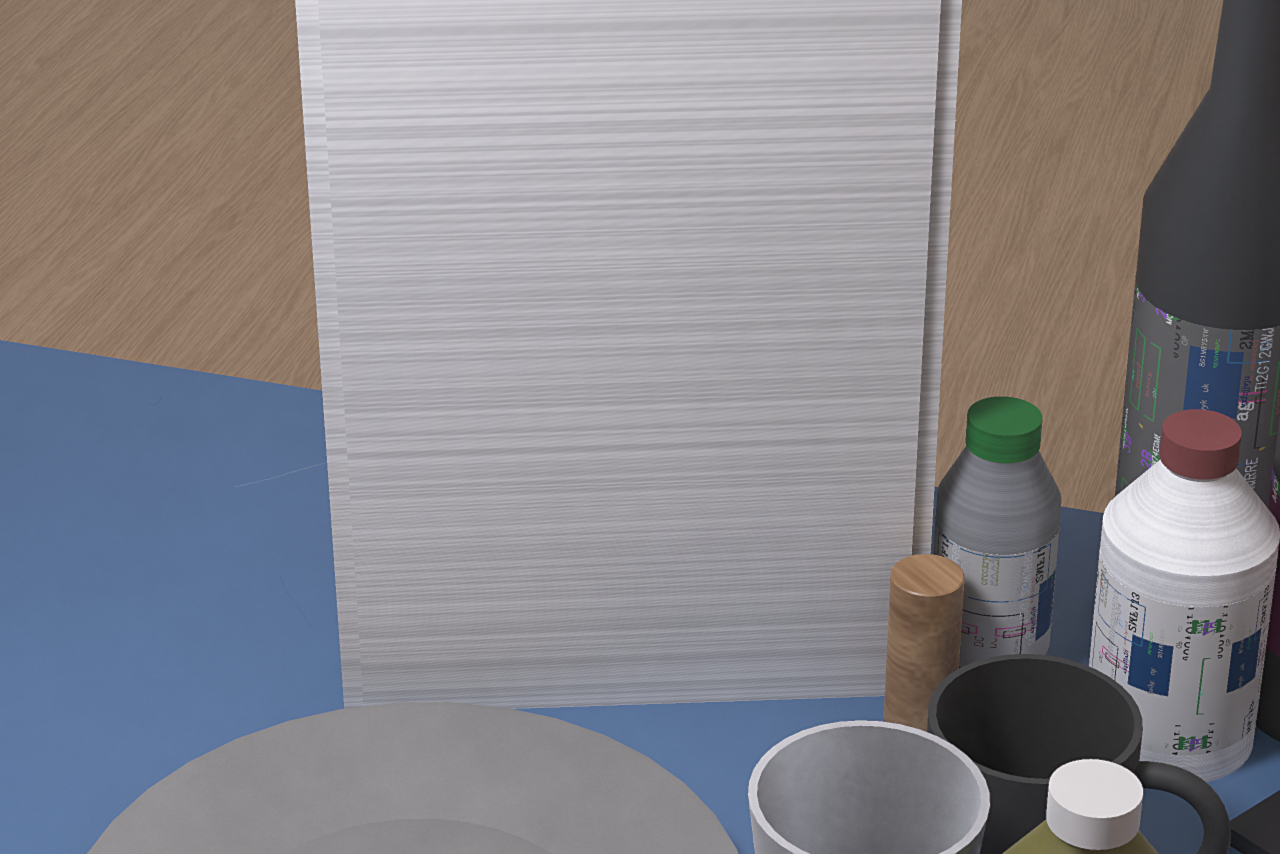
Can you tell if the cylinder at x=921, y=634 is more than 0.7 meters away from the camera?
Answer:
Yes.
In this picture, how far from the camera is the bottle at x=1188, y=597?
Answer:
1.16 meters.
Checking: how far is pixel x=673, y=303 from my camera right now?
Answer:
1.15 meters.
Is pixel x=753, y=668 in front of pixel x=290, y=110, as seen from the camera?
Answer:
Yes.
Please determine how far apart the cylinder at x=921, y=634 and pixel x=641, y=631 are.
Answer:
0.12 meters.
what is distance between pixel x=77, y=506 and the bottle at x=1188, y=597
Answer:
0.52 meters.
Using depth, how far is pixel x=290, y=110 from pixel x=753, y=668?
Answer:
1.96 meters.
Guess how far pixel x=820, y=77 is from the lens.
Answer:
1.11 meters.
